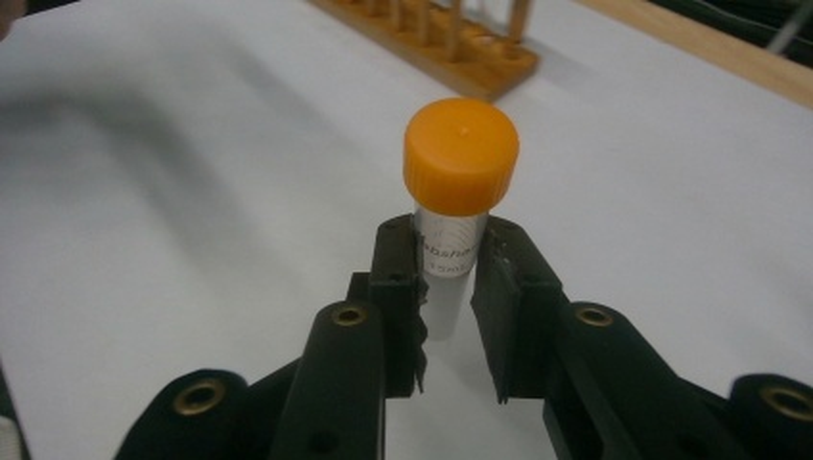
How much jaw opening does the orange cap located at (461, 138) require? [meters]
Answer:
0.017
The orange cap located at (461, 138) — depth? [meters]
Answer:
0.064
